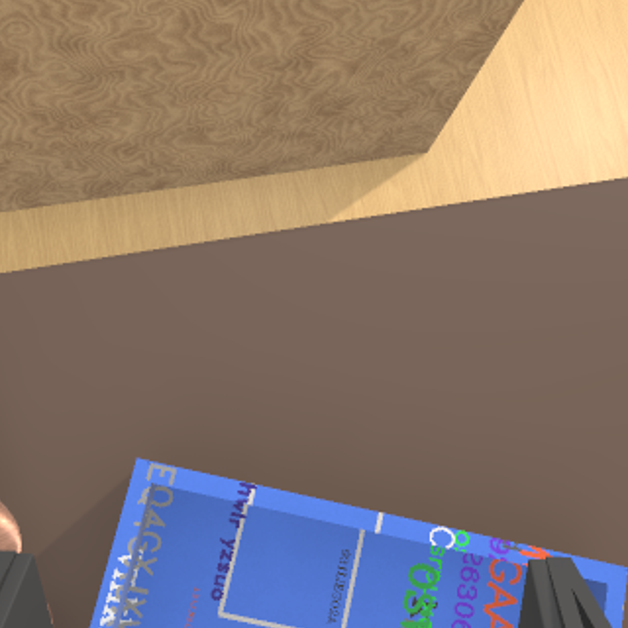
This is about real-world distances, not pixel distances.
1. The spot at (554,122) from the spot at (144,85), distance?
about 70.7 cm
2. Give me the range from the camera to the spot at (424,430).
about 25.5 cm
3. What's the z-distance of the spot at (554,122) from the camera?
about 131.9 cm
